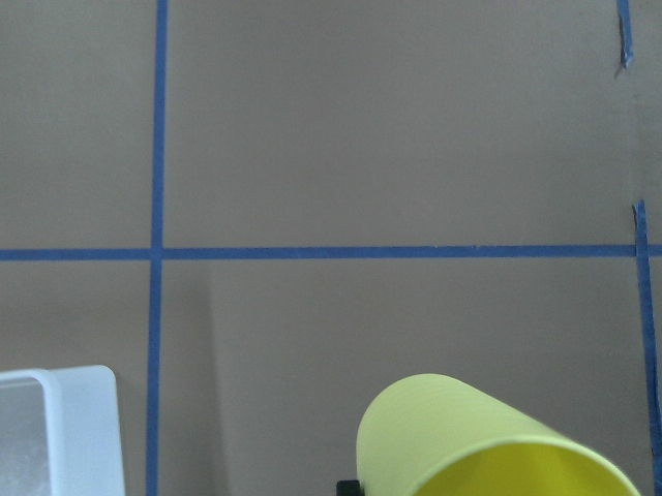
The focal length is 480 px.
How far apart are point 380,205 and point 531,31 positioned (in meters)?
0.201

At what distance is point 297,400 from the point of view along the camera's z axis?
0.389 meters

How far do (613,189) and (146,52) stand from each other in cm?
41.8

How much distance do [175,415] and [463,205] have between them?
0.294 meters

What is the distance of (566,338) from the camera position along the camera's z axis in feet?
1.270

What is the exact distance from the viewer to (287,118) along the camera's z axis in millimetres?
414

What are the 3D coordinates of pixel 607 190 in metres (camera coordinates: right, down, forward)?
(0.229, -0.050, 0.399)

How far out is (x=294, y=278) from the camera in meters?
0.399

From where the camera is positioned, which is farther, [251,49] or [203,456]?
[251,49]

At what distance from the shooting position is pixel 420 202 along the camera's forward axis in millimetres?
403

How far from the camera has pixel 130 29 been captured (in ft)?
1.401

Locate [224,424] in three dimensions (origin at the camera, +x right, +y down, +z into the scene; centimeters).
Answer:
(-8.6, 14.0, 38.9)

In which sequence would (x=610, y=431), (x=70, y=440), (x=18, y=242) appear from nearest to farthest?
(x=70, y=440), (x=610, y=431), (x=18, y=242)

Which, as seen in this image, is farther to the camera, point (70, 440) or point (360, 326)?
point (360, 326)

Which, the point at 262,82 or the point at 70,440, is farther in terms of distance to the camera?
the point at 262,82

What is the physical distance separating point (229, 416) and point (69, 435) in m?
0.116

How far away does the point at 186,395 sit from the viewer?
0.392 meters

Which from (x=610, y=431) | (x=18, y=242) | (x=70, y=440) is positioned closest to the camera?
(x=70, y=440)

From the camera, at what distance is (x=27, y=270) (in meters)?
0.407

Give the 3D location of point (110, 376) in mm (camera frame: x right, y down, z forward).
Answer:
(-182, 103, 394)

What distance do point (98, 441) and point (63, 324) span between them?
10.0cm

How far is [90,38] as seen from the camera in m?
0.427

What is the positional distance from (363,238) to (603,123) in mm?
225
